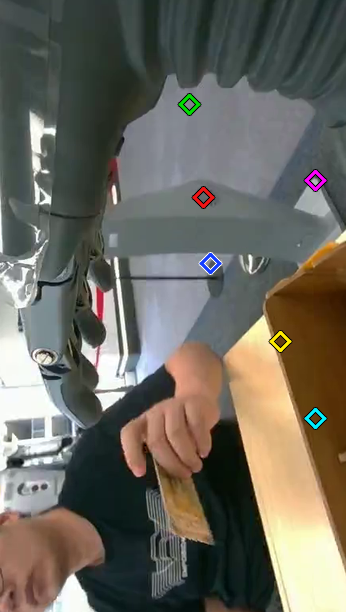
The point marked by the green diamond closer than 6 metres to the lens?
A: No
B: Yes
B: Yes
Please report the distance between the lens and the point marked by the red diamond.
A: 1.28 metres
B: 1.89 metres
A: 1.28 metres
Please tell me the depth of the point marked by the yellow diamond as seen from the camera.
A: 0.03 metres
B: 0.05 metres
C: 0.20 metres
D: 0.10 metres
C: 0.20 metres
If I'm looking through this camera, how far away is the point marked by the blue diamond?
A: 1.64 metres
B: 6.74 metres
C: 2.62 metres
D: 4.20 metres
C: 2.62 metres
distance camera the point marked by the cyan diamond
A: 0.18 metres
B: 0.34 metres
A: 0.18 metres
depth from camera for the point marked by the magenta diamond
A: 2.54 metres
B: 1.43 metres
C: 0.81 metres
B: 1.43 metres
